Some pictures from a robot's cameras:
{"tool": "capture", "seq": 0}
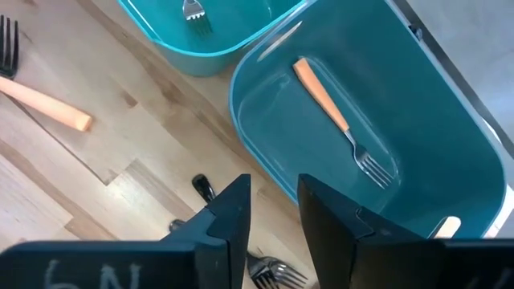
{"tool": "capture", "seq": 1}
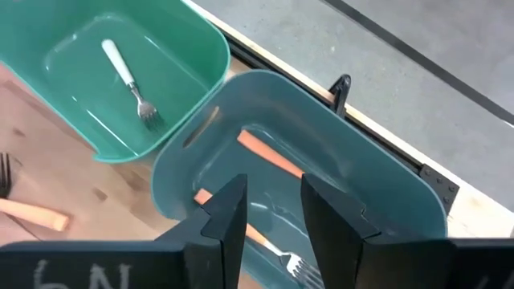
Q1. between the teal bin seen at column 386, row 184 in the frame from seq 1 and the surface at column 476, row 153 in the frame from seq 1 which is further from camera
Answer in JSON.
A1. {"result": "surface at column 476, row 153 in the frame from seq 1"}

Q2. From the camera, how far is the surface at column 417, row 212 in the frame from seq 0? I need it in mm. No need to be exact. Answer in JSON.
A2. {"result_mm": 319}

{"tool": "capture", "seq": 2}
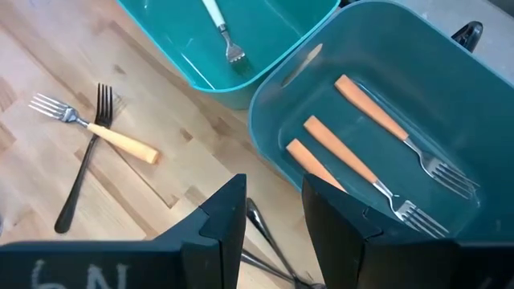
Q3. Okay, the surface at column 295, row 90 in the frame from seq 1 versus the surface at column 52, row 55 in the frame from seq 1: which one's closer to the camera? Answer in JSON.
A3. {"result": "surface at column 295, row 90 in the frame from seq 1"}

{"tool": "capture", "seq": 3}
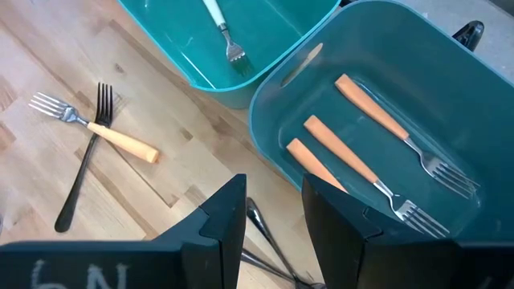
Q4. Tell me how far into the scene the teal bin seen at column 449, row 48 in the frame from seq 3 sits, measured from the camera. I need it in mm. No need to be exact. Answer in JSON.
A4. {"result_mm": 228}

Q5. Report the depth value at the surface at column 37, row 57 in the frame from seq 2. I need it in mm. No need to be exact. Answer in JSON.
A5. {"result_mm": 391}

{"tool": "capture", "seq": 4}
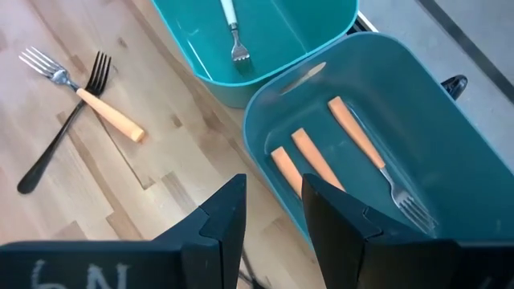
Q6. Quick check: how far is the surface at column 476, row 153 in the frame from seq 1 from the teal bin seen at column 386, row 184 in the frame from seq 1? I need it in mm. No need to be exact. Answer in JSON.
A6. {"result_mm": 1458}

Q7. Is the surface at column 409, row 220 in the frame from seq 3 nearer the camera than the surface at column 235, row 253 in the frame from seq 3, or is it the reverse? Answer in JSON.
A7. {"result": "surface at column 235, row 253 in the frame from seq 3"}

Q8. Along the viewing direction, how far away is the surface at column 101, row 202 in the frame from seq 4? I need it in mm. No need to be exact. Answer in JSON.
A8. {"result_mm": 327}

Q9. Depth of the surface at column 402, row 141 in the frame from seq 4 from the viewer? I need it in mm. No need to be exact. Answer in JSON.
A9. {"result_mm": 323}

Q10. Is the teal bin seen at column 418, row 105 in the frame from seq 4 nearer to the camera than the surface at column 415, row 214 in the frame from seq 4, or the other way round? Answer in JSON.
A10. {"result": "teal bin seen at column 418, row 105 in the frame from seq 4"}

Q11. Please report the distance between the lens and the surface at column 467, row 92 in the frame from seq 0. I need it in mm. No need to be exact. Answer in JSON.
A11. {"result_mm": 1510}

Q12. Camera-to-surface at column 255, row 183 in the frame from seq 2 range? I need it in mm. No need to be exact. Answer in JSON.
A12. {"result_mm": 333}

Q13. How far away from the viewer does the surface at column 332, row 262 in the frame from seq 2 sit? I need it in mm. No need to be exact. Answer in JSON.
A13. {"result_mm": 80}

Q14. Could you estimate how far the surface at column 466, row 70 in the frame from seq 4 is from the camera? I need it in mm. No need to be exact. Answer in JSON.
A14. {"result_mm": 1330}

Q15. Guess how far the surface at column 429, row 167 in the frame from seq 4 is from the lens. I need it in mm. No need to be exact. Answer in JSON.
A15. {"result_mm": 306}

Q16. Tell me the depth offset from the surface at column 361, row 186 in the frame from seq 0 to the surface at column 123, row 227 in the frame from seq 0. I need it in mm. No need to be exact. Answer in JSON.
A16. {"result_mm": -66}

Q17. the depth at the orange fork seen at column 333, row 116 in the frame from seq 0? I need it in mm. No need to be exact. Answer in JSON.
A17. {"result_mm": 343}

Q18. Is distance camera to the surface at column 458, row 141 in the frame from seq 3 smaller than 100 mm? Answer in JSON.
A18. {"result": false}

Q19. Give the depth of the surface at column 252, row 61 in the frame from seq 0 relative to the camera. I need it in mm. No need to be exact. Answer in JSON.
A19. {"result_mm": 227}

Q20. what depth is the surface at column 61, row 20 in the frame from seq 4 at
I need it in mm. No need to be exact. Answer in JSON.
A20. {"result_mm": 376}

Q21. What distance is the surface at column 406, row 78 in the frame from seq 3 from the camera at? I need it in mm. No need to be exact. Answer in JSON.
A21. {"result_mm": 289}

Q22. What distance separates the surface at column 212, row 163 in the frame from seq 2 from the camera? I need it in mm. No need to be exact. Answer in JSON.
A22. {"result_mm": 342}

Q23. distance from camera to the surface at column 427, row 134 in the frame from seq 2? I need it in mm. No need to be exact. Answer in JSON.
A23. {"result_mm": 315}

